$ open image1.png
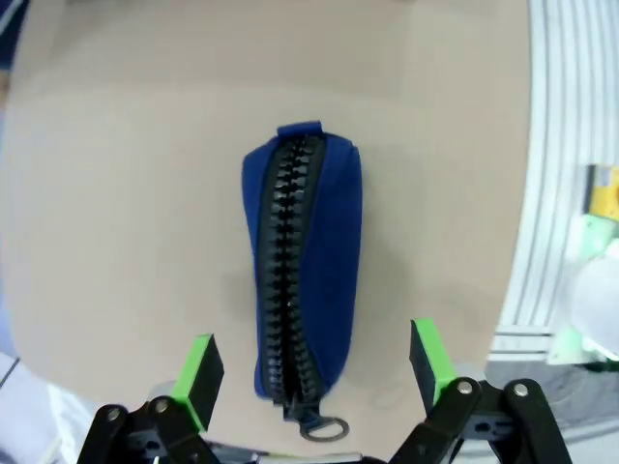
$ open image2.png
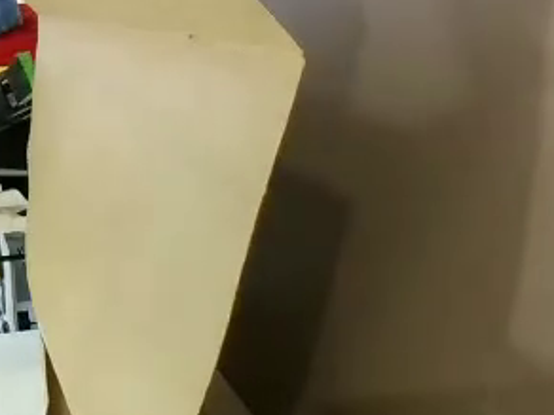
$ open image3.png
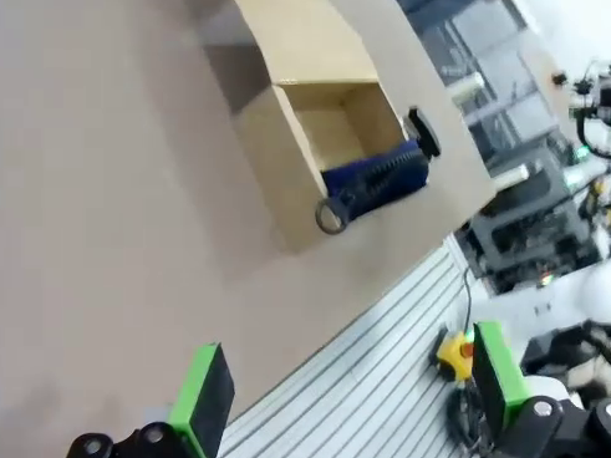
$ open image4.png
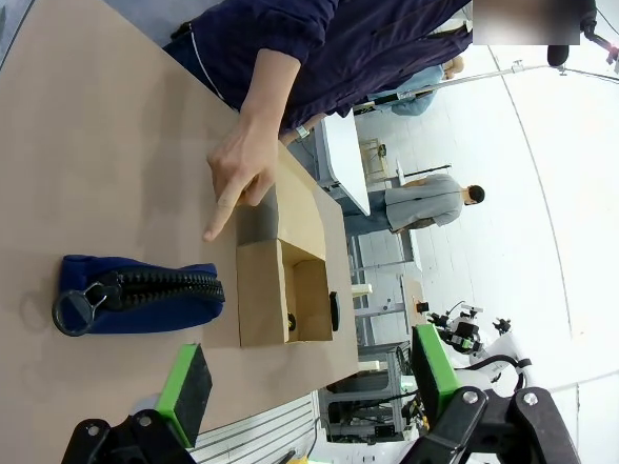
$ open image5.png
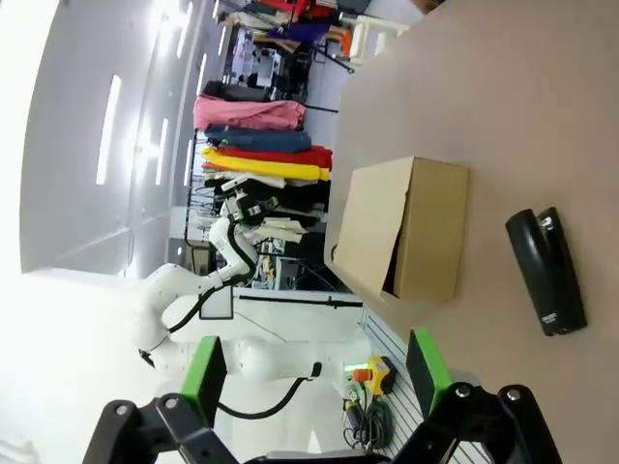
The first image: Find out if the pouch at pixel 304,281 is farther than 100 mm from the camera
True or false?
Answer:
True
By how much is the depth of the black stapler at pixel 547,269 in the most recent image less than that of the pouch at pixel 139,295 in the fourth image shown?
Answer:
83 mm
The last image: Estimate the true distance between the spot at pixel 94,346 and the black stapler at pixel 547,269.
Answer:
2073 mm
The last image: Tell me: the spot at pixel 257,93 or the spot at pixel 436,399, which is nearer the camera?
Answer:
The spot at pixel 436,399
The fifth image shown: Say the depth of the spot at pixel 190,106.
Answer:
6480 mm
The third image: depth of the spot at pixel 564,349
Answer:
2252 mm
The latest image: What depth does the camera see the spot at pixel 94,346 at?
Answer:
1649 mm
